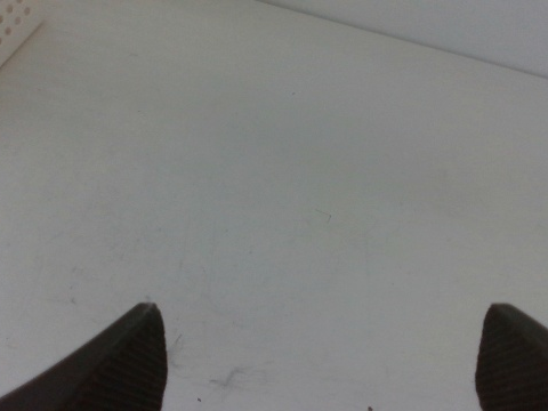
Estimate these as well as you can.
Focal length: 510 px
<question>How far is pixel (168, 162) from me, looking through this camera (cm)? Roughly is fine. Reply in plain English.</question>
<answer>The depth is 48 cm.</answer>
<question>distance camera pixel (523, 249)
[cm] Roughly is fine. Reply in plain English.</question>
<answer>41 cm from the camera.</answer>
<question>When you look at this photo, can you tell me which of the two, pixel (111, 34) or pixel (128, 148), is positioned farther away from the camera that took it? Reply in plain English.</question>
<answer>Pixel (111, 34) sits farther back.</answer>
<question>How far does the camera sit from pixel (42, 340) (cm)? Roughly is fine. Reply in plain English.</question>
<answer>About 41 cm.</answer>
<question>Guess how far pixel (48, 238) is from the lens. [cm] Roughly is fine. Reply in plain English.</question>
<answer>About 45 cm from the camera.</answer>
